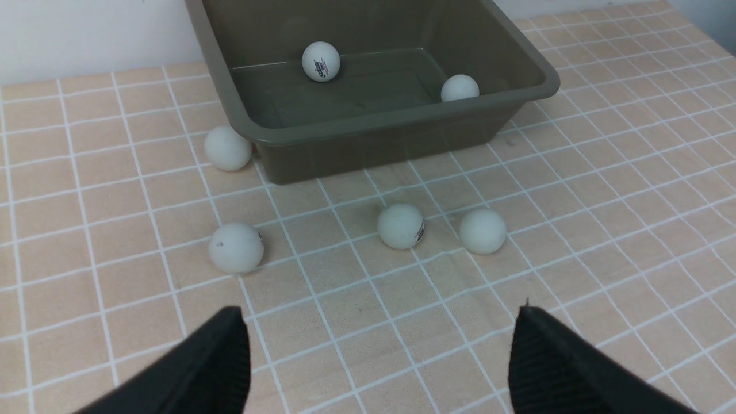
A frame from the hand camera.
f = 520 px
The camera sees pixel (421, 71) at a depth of 61 cm.
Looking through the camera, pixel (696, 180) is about 58 cm away.
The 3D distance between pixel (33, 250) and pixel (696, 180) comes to 65 cm.
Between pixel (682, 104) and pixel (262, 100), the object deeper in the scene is pixel (682, 104).
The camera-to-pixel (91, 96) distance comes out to 49 cm.
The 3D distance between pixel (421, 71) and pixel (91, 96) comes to 35 cm.
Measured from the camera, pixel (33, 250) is 38 cm away.
